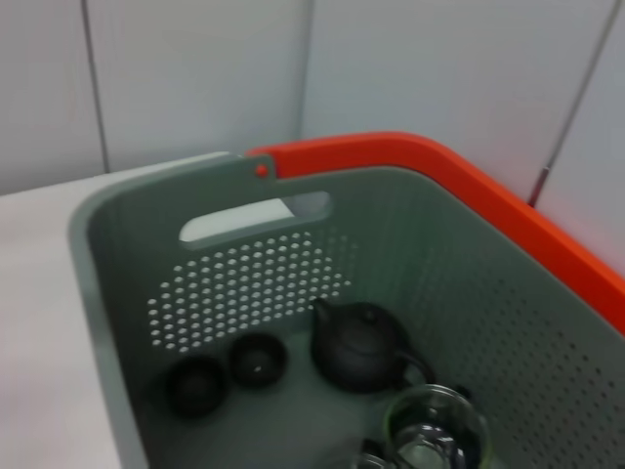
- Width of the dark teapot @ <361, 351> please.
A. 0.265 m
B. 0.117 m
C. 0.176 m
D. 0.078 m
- D
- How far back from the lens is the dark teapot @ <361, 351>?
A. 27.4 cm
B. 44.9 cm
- B
